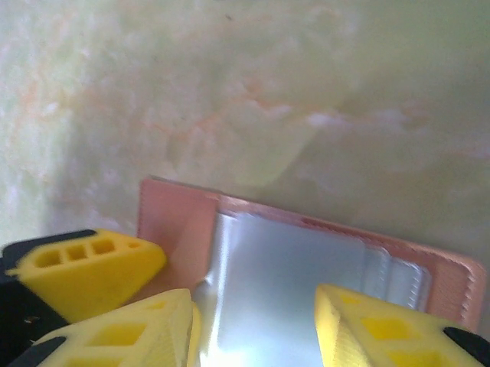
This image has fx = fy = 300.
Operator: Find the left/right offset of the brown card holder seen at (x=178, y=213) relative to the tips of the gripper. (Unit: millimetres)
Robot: Left by 39 mm
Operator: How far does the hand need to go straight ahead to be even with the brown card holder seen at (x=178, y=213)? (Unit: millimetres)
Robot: 71 mm
